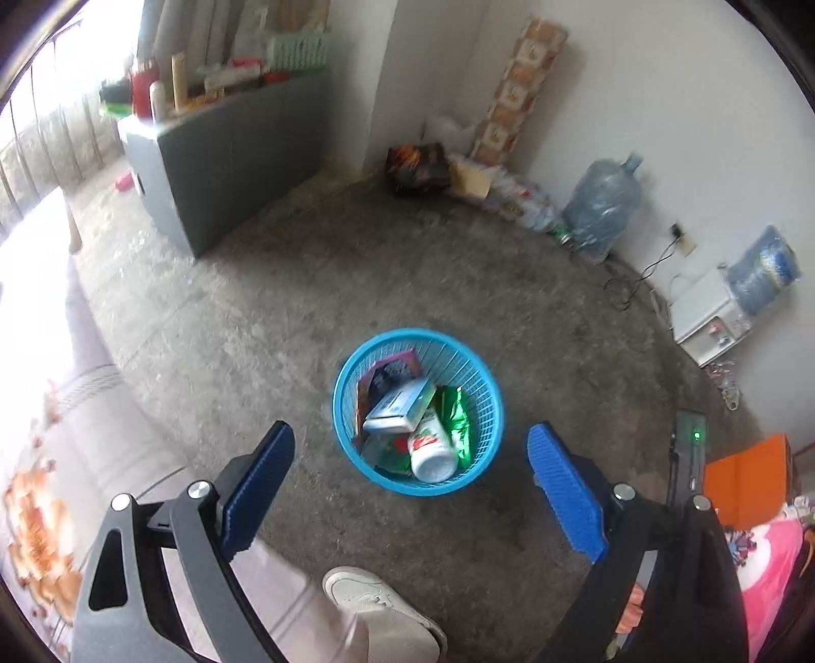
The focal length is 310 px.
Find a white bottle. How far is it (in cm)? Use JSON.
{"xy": [433, 451], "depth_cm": 41.4}
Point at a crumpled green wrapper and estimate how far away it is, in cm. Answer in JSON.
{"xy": [458, 423], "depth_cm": 48.2}
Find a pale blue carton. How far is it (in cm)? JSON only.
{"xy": [400, 405], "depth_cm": 47.4}
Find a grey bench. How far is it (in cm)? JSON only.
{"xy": [214, 169], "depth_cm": 58.3}
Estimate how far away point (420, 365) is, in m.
0.539
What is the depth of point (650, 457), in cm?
73.1
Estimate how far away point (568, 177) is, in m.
1.119
